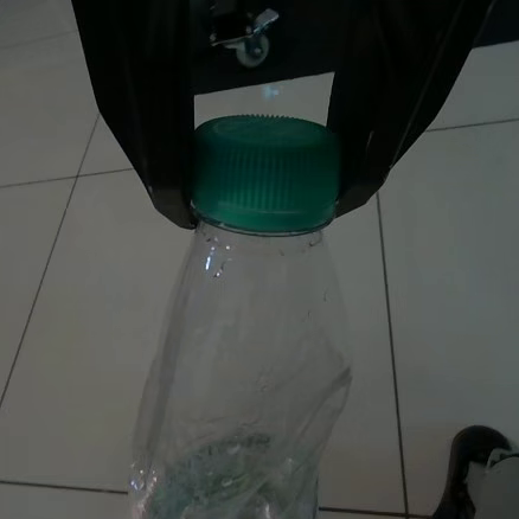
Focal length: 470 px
**With the gripper opened to 4cm, will the green cap @ (267, 171) fit between the fingers?**
yes

**I want to know how far the green cap @ (267, 171) is from the camera. (in centimetres) Digits only.**
8.1

